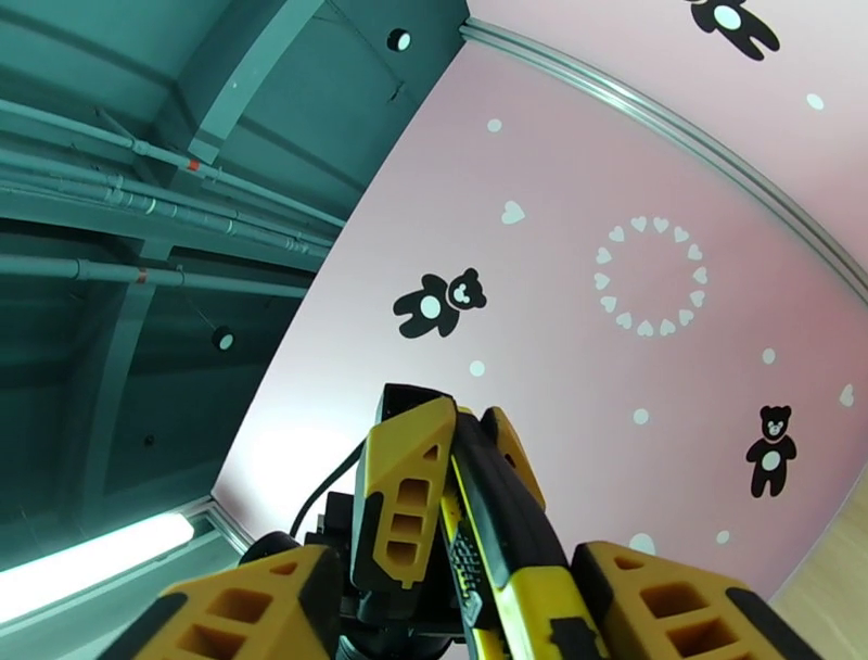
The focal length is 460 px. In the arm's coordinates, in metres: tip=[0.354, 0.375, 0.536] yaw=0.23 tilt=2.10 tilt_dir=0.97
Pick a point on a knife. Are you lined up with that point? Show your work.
Knife: at (493, 532)
Where the gripper would land if lowered vertically: (476, 579)
Offset right in the picture ≈ 0.010 m
Offset up in the picture ≈ -0.004 m
Picture right, in the arm's axes = (cos(yaw), sin(yaw)) = (cos(0.23), sin(0.23)) = (0.974, 0.228)
Picture up, in the arm's axes = (-sin(yaw), cos(yaw)) = (-0.228, 0.974)
Move = offset right × picture right + offset up × picture up = 0.010 × (0.974, 0.228) + (-0.004) × (-0.228, 0.974) = (0.011, -0.002) m
New position = tip + move = (0.354, 0.375) + (0.011, -0.002) = (0.365, 0.373) m
Distance to move = √(0.011² + (-0.002)²) = 0.011 m
Lined up (within 0.02 m)? 0.011 < 0.02, so yes
